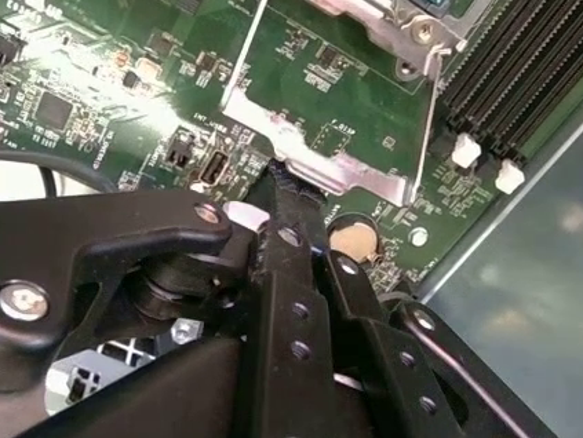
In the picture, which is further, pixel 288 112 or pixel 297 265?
pixel 288 112

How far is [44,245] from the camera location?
7.8cm

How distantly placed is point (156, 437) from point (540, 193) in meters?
0.183

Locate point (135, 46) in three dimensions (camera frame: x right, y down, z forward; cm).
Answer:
(-5.2, -5.8, 17.9)

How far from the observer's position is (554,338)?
251 millimetres

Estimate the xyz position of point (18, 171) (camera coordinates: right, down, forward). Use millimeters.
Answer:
(-108, -19, 209)

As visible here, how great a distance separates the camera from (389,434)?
0.081m

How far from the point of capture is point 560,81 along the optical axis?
19.6 cm

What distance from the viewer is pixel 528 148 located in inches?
8.31

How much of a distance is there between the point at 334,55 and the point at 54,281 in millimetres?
138

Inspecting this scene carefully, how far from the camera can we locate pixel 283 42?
0.602 ft

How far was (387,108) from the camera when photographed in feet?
0.651

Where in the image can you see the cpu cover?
(352, 170)

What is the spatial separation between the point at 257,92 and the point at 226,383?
0.132m

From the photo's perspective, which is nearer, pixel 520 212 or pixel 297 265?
pixel 297 265

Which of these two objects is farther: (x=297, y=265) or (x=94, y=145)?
(x=94, y=145)

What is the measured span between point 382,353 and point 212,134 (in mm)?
124

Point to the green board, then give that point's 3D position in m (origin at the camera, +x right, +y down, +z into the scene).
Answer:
[82,55], at (-0.070, -0.055, 0.179)

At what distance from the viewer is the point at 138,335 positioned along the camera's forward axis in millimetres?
102
